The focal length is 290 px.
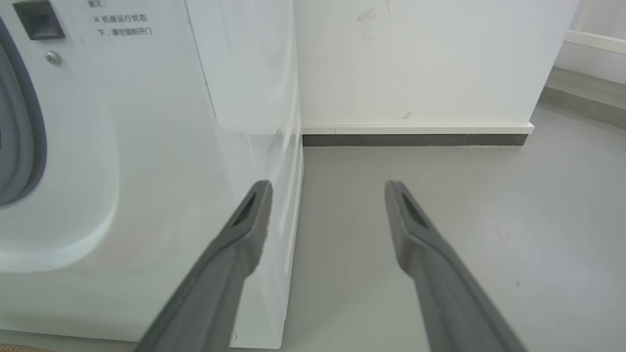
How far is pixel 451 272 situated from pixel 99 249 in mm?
328

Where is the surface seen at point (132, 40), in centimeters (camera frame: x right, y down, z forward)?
(-9.7, -7.3, 15.5)

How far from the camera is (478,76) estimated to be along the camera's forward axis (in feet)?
2.36

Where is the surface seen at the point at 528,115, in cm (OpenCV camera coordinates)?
(60.7, -17.0, 77.4)

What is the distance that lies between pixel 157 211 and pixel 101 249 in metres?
0.10

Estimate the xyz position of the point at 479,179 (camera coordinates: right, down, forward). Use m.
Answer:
(0.442, 0.010, 0.743)

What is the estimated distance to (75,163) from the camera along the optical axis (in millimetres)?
241

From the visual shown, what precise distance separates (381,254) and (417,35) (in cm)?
51.8

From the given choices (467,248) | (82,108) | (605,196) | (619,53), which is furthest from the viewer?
(619,53)

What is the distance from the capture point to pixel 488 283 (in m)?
0.52

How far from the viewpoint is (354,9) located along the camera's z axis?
0.65m

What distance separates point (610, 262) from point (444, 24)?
622 mm

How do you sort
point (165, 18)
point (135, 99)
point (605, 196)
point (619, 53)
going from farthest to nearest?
point (619, 53), point (605, 196), point (135, 99), point (165, 18)

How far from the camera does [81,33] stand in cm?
15.4

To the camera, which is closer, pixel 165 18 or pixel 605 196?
pixel 165 18

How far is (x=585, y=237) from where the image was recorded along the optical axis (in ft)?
1.93

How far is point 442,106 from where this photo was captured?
77.9cm

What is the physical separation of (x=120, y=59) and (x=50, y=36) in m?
0.06

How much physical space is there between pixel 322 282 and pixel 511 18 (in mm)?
724

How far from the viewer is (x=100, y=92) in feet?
0.58

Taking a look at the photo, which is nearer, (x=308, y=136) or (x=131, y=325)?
(x=131, y=325)

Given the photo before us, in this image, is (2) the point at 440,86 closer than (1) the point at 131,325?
No

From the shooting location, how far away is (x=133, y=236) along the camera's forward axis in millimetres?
269
